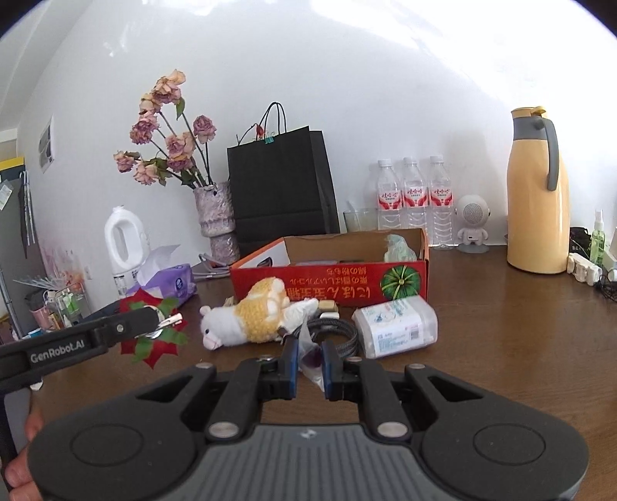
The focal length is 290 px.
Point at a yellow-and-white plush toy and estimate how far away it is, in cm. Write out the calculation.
Location: (255, 320)
Edges: (248, 294), (269, 341)
Size in the image = sqrt((269 - 248)^2 + (341 - 294)^2) = 51 px
Physical size: about 6.6 cm
Distance from the camera = focal length * physical size / size in the image = 290 * 6.6 / 51 = 37.5 cm
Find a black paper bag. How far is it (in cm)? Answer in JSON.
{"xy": [281, 180], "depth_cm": 66.0}
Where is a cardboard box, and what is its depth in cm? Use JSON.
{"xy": [343, 268], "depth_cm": 41.1}
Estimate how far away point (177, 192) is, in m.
0.919
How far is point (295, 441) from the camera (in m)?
0.053
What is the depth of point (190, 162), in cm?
66.3
